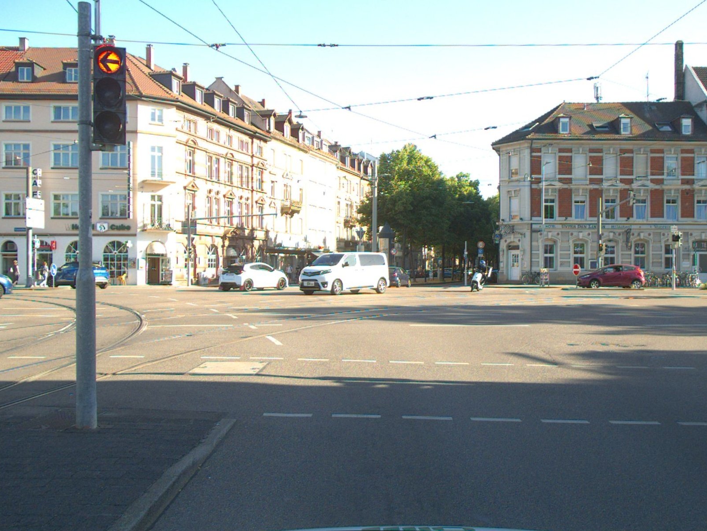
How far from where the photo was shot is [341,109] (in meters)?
19.7

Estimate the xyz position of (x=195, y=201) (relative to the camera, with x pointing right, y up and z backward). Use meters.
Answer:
(-13.79, 5.29, -62.72)

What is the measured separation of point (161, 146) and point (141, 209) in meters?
5.22

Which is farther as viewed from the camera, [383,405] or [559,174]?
[559,174]

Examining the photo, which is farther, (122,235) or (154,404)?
(122,235)

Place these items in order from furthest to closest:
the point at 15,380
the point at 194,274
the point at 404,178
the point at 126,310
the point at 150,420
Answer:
the point at 404,178 → the point at 194,274 → the point at 126,310 → the point at 15,380 → the point at 150,420

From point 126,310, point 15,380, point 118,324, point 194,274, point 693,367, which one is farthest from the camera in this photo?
point 194,274

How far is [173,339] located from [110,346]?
4.29 ft

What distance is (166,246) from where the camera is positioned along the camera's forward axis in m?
58.6

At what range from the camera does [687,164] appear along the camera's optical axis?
5714cm

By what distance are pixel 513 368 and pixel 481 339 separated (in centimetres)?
374

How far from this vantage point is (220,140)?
67.4 metres

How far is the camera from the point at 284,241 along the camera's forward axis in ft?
258

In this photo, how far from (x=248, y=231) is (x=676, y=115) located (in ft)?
136

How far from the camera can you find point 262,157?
75719 mm

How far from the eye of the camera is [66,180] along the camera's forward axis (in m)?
58.0

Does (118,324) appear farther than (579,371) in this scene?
Yes

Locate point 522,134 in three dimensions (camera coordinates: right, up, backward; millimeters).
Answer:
(13934, 10301, -58477)

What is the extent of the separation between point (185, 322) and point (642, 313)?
42.6 feet

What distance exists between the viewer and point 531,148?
5733cm

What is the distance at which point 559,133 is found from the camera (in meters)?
57.3

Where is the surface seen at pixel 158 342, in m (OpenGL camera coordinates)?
(-3.45, -1.30, -12.82)

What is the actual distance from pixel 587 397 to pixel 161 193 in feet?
178
